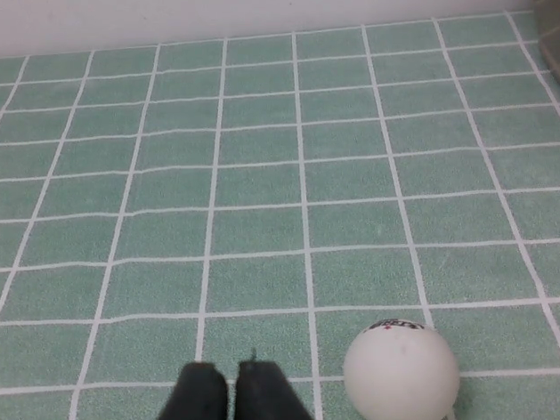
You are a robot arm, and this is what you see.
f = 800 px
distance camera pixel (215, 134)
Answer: 44.8 centimetres
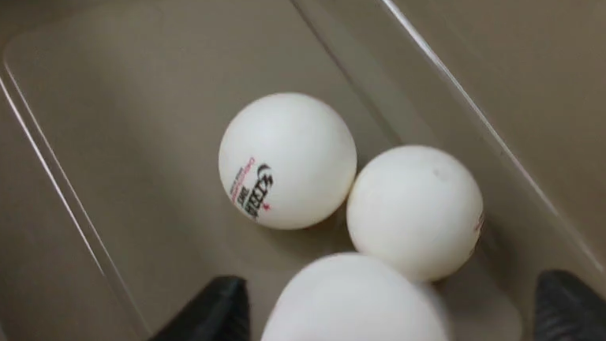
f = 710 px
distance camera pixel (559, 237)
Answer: 24.1 centimetres
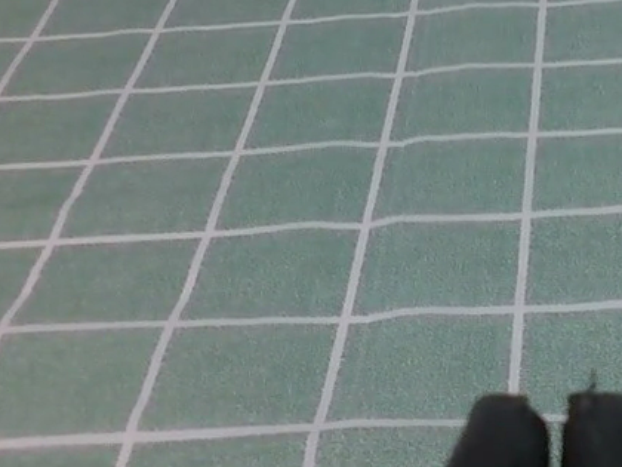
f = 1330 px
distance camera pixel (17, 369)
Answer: 35.4 centimetres
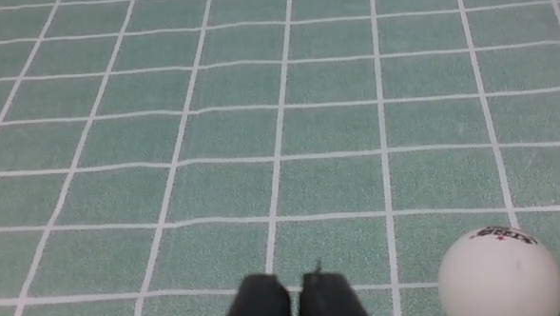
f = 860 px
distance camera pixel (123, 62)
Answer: 43.2 centimetres
